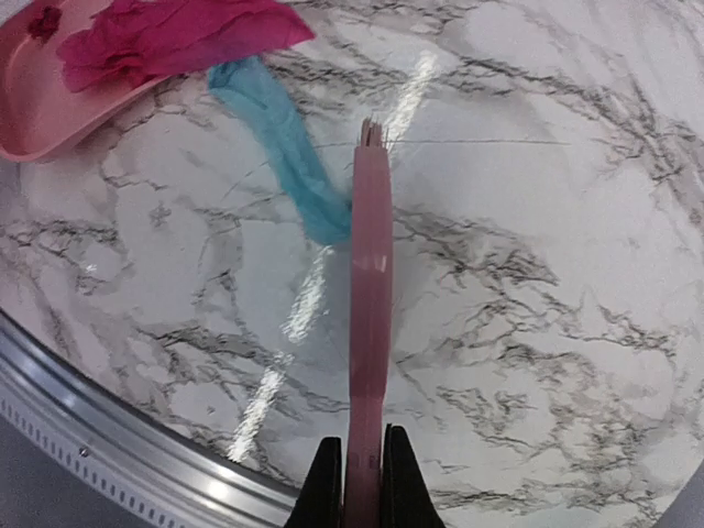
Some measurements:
Give the depth of the light blue scrap at pixel x=279, y=143 relative to the camera. (in cm) A rough figure will do. Spell it out.
twenty-one centimetres
Give the depth of the spot at pixel x=113, y=453 relative to the camera. (in cm) A rough figure will do. Spell it out.
twenty-six centimetres
Give the depth of the large magenta scrap at pixel x=165, y=33 relative to the camera. (in cm) A rough figure will do. Spell it out.
nineteen centimetres
Give the depth of the pink brush at pixel x=371, y=319 relative to the camera. (in cm) A rough figure will do. Spell it out.
nine centimetres
